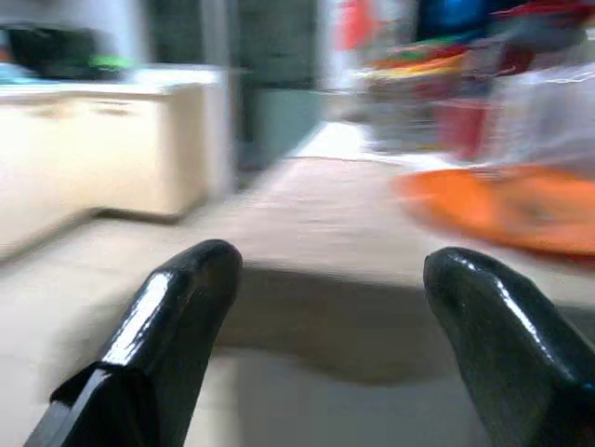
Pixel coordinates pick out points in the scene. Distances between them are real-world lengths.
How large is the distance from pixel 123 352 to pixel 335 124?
2.641 feet

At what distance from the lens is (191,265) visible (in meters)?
0.08

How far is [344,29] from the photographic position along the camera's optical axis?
85.1cm

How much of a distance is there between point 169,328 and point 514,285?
64 mm

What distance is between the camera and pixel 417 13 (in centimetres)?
85.0

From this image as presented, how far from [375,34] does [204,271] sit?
89.5cm

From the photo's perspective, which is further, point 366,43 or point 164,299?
point 366,43

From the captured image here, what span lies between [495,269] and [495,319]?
11 millimetres

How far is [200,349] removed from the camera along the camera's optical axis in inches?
3.13

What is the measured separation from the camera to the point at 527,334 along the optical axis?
6.3cm

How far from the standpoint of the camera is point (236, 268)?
0.347 ft

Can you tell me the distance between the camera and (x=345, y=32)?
850mm

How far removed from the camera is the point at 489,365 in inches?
2.92

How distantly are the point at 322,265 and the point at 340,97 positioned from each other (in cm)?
66.4

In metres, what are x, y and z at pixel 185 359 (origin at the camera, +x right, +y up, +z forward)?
(-0.022, -0.026, 0.071)

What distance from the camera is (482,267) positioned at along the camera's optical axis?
0.08m

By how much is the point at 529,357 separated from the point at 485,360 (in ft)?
0.05

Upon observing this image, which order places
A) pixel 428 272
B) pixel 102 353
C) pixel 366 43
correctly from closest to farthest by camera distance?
pixel 102 353, pixel 428 272, pixel 366 43

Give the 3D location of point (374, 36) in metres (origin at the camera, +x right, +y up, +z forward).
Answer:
(0.164, 0.416, 0.844)

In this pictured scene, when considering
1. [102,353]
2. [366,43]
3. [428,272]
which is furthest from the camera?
[366,43]

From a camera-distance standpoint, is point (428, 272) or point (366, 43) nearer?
point (428, 272)

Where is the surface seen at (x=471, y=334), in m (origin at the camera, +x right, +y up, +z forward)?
(0.036, -0.024, 0.080)
